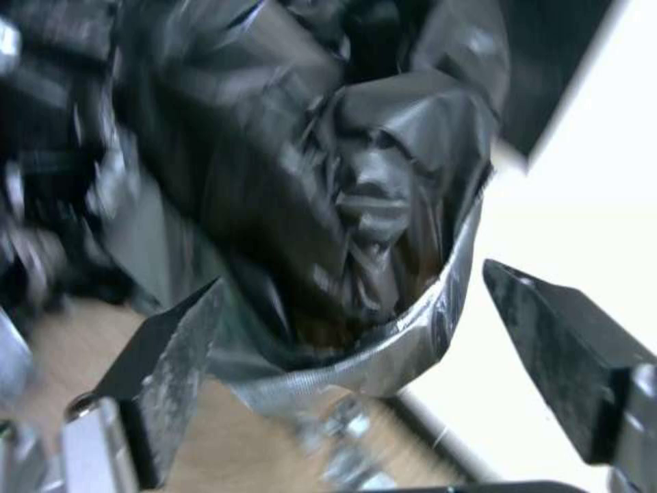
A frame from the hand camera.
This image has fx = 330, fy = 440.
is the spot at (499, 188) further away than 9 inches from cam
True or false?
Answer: True.
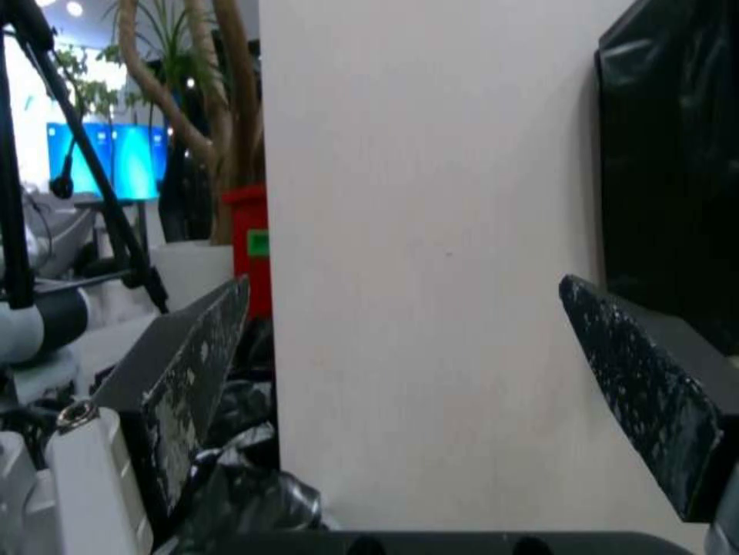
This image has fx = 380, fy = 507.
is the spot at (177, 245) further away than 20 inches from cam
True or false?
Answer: True.
